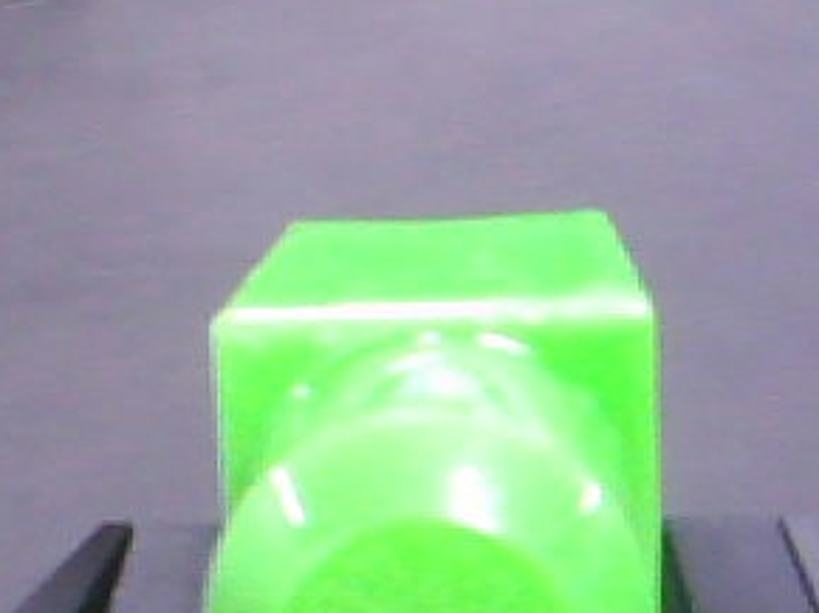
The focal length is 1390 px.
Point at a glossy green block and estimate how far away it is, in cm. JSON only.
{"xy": [436, 588], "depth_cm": 8.8}
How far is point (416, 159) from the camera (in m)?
0.769
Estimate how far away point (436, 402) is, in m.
0.097
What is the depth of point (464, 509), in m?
0.089
